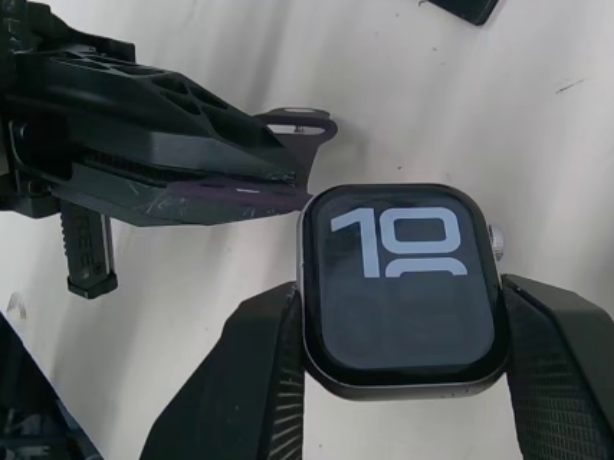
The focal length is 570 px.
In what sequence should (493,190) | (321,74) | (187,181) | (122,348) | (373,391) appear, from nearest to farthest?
(373,391) → (187,181) → (493,190) → (321,74) → (122,348)

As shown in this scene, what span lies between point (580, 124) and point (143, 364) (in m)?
0.215

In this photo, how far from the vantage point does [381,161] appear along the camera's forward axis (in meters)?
0.174

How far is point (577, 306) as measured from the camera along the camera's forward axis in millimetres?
77

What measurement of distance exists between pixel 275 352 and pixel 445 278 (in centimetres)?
3.5

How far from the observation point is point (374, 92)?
0.181 metres

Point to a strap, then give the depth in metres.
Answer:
(242,189), 0.117 metres

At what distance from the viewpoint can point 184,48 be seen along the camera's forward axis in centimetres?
27.9

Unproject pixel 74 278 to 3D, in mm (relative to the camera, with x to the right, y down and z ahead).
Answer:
(-68, 14, 168)

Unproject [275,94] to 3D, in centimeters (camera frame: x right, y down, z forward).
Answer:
(-1.2, -5.2, 21.9)

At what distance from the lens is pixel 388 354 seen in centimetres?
8.8

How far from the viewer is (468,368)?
0.086 metres

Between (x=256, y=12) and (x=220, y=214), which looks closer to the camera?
(x=220, y=214)

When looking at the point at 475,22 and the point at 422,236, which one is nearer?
the point at 422,236

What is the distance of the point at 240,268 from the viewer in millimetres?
218

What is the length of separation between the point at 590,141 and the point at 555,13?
0.116 feet

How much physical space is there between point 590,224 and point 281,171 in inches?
2.78

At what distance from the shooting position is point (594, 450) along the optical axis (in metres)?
0.060
